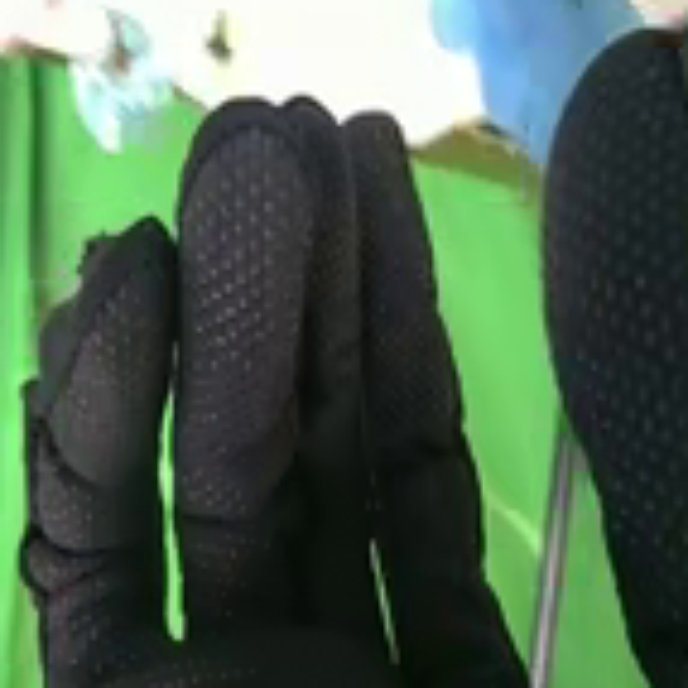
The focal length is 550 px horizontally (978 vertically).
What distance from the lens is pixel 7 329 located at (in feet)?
3.886

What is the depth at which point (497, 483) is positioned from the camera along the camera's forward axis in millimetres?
1382

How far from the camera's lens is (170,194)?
1.190 m

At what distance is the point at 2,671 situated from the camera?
1.205m

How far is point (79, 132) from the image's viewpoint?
117.9 centimetres

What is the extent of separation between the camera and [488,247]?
51.29 inches

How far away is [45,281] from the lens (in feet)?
3.906

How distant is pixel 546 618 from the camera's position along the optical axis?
504 mm

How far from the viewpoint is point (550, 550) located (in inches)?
19.81
